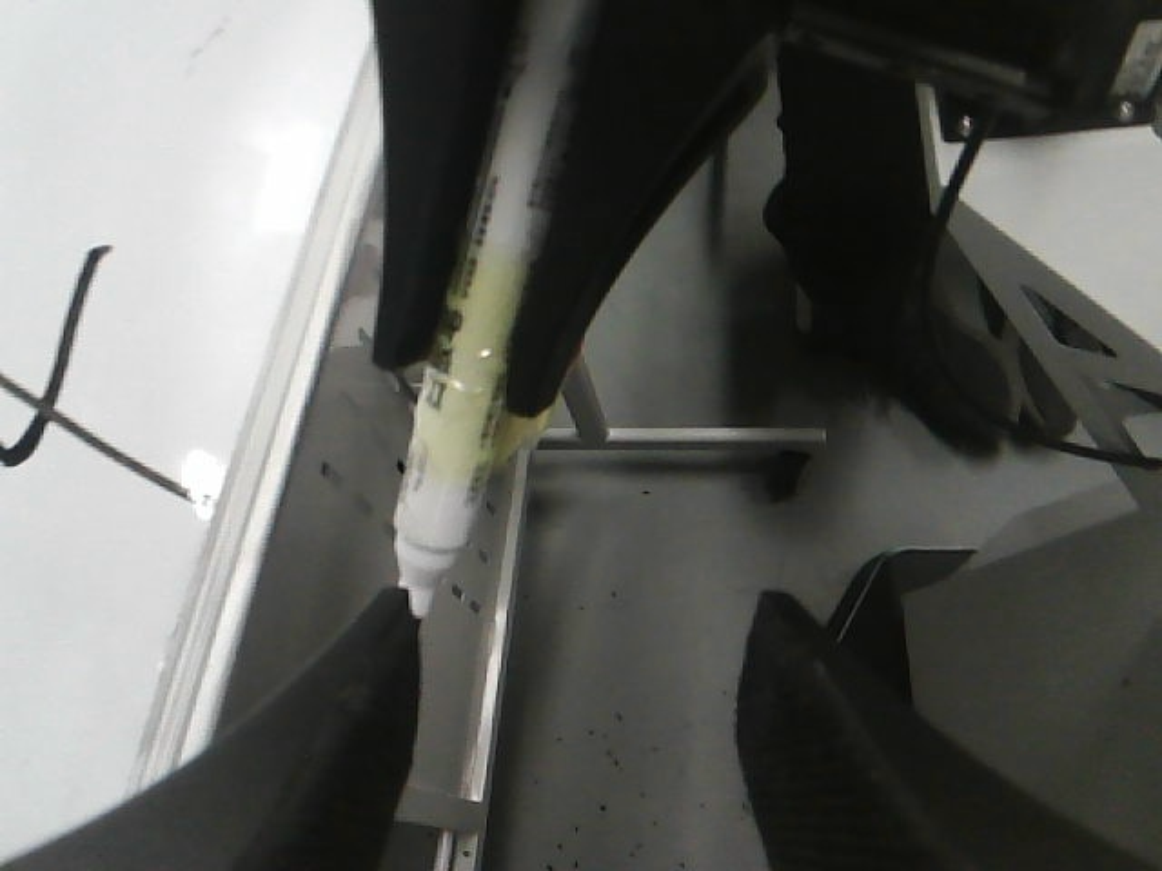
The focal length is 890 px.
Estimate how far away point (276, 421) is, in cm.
31.5
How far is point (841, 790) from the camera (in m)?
0.081
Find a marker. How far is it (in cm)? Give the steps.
Location: (462, 398)
Edge pixels: (447, 296), (516, 311)
Apparent size = √((516 - 447)² + (311 - 296)²) = 71 px
Actual size ≈ 1.2 cm
Distance from the camera = focal length · actual size / apparent size = 890 · 1.2 / 71 = 15.0 cm
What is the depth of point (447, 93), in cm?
13.5
